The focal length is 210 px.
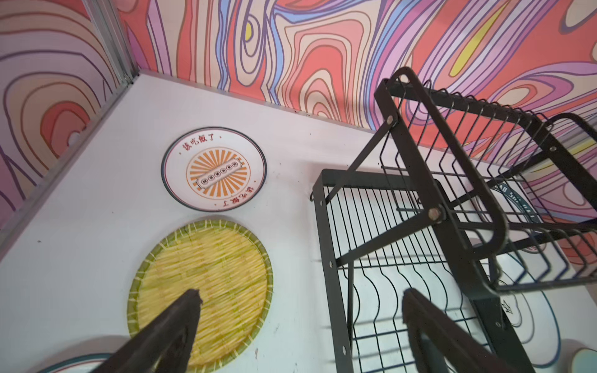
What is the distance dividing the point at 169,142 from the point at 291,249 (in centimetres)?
30.1

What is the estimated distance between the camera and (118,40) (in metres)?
0.438

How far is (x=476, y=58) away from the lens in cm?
47.2

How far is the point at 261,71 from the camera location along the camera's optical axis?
504 millimetres

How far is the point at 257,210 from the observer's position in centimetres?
38.1

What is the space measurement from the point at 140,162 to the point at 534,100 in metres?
0.921

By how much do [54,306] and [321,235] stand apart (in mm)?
350

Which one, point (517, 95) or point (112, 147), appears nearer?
point (112, 147)

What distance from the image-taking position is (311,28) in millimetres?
435

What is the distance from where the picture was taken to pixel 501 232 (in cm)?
12.0

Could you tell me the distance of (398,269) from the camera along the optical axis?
1.255 feet

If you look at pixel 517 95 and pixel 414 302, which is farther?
pixel 517 95

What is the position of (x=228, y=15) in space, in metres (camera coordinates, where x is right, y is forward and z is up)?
(-0.146, 0.419, 0.316)

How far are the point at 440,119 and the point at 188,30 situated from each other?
0.511 meters

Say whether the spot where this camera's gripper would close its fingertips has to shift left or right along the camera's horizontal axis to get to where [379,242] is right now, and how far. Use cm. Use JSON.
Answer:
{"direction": "right", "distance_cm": 8.1}

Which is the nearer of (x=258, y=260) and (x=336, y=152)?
(x=258, y=260)

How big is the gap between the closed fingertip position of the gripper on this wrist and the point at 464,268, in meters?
0.116

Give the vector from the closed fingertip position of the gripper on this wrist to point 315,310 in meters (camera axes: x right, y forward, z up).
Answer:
(0.024, 0.229, -0.133)

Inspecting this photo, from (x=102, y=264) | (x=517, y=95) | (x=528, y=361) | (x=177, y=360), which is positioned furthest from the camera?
(x=517, y=95)

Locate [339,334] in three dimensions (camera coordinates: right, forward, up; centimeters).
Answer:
(5.1, 27.8, -18.8)

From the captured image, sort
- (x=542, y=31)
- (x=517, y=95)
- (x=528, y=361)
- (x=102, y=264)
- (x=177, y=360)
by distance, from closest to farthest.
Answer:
(x=177, y=360)
(x=102, y=264)
(x=528, y=361)
(x=542, y=31)
(x=517, y=95)

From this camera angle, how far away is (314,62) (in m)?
0.487

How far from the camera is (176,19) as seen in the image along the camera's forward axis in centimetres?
42.6

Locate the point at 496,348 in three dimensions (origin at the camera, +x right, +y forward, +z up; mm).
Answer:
(317, 339, -251)

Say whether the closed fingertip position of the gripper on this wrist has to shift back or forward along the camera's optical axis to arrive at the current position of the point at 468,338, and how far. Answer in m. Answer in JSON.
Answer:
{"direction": "back", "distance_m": 0.029}

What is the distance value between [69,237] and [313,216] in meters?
0.363

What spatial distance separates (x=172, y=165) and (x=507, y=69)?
75.3 centimetres
